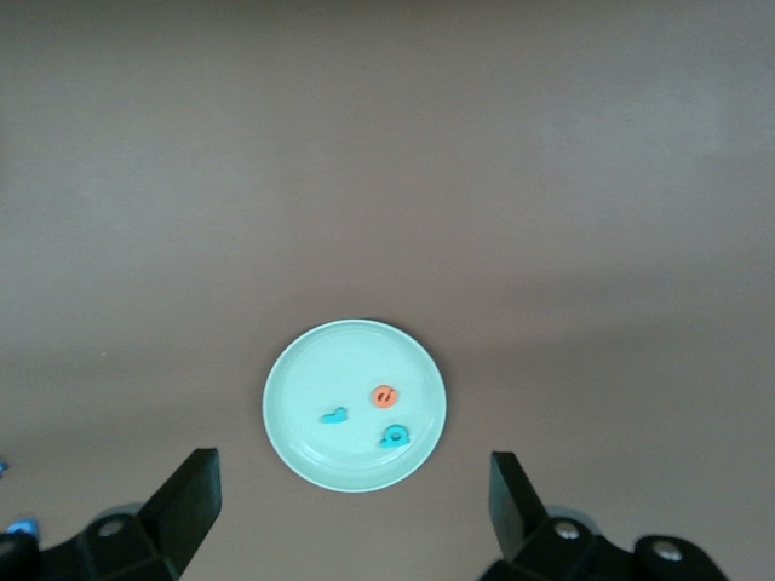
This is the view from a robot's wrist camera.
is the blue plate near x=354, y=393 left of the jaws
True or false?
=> true
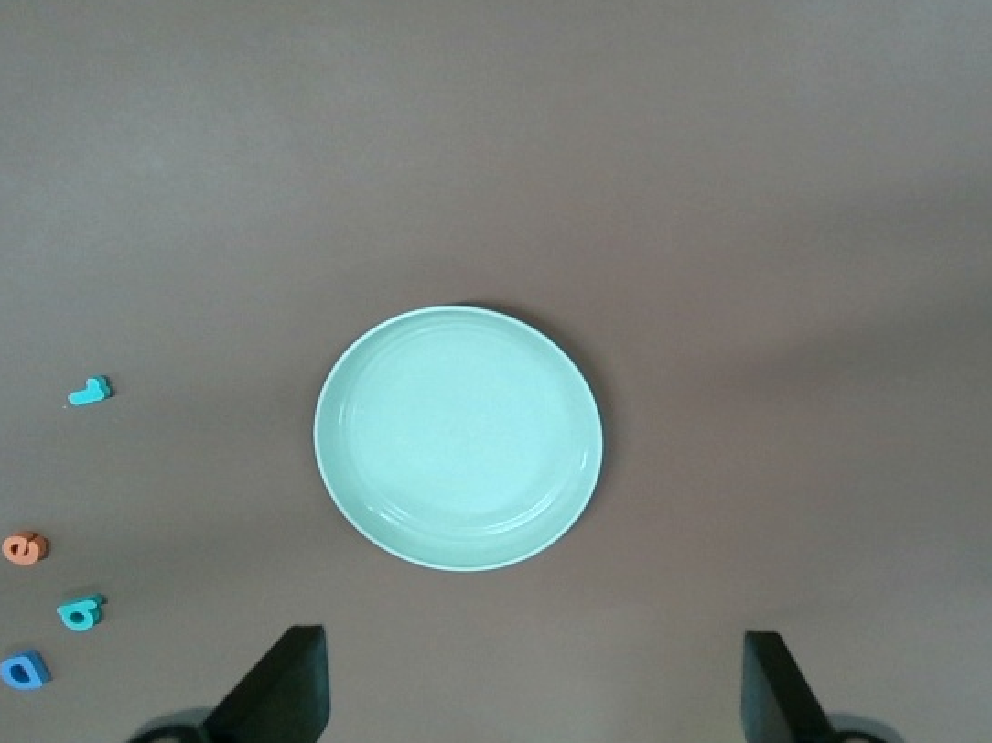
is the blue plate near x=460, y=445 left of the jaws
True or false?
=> true
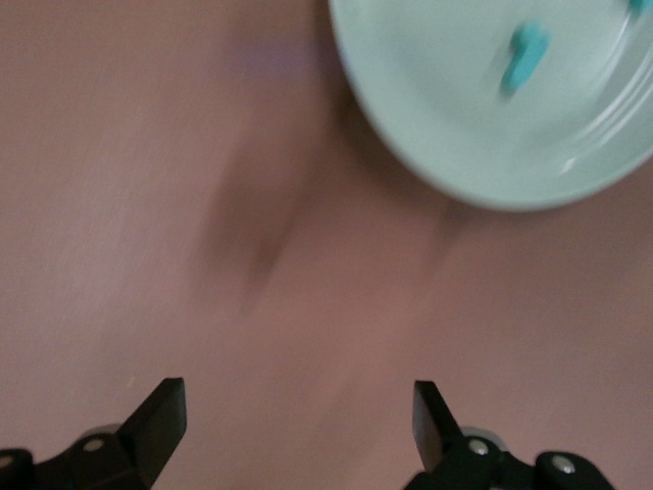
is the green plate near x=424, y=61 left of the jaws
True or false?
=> false
